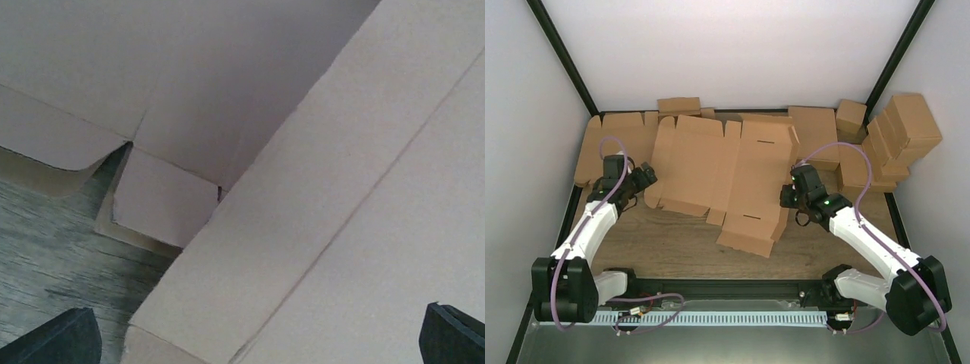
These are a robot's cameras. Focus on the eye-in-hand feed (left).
Q1. Point [140, 171]: less than 50 centimeters from camera? (Y/N)
A1. Y

Q2. What's the distance from my viewpoint to point [166, 41]? Answer in a sentence.
A2. The camera sees point [166, 41] at a depth of 24.3 centimeters.

Q3. How far does the camera sit from point [300, 55]? Answer in a sentence.
A3. Point [300, 55] sits 28.5 centimeters from the camera.

Q4. What's the as-the-crow-flies distance from point [39, 254] to point [300, 55]? Answer in a sentence.
A4. The 3D distance between point [39, 254] and point [300, 55] comes to 21.9 centimeters.

Q5. Please report the distance between the lens and point [39, 254]. Answer in a sentence.
A5. The camera sees point [39, 254] at a depth of 19.0 centimeters.

